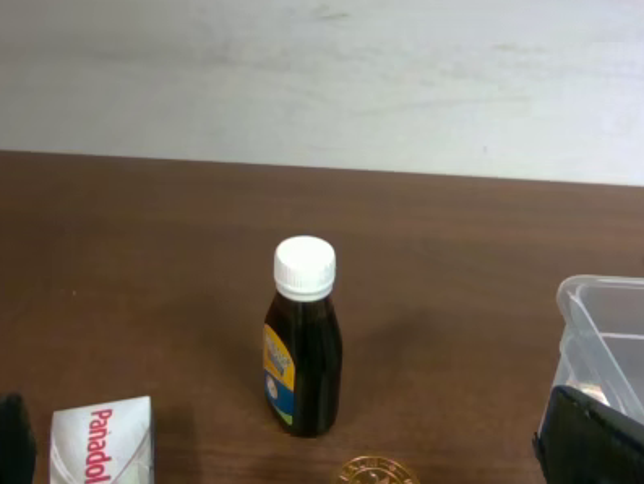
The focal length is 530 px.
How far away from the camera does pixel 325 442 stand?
0.296 metres

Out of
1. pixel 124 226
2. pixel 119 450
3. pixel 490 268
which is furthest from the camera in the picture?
pixel 124 226

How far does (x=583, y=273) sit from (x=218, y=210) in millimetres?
338

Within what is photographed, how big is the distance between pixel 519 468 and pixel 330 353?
12.2cm

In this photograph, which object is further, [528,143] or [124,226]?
[528,143]

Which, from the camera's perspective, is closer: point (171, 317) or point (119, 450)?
point (119, 450)

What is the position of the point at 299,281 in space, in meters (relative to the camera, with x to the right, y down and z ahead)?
(-0.011, 0.019, 0.251)

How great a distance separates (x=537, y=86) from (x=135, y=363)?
19.20 inches

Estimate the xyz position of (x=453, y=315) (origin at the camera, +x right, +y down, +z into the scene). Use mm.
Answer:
(97, 55, 400)

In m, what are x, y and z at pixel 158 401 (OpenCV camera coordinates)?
(-0.099, 0.096, 0.313)

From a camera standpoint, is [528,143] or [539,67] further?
[528,143]

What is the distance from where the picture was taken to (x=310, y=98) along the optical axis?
595 mm

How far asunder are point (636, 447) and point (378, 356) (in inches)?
11.33

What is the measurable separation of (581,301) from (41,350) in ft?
1.074

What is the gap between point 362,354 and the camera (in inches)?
14.10

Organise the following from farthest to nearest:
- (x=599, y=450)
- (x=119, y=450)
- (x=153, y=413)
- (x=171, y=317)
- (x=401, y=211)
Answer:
(x=401, y=211) > (x=171, y=317) > (x=153, y=413) > (x=119, y=450) > (x=599, y=450)

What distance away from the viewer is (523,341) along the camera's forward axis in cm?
37.9

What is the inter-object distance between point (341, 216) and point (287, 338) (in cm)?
27.2

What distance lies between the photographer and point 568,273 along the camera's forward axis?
45.6cm

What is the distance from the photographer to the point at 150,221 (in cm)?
50.3

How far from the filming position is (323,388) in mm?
280

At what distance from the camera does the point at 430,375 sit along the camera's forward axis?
345mm

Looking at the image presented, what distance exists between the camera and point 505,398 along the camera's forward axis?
0.331 meters
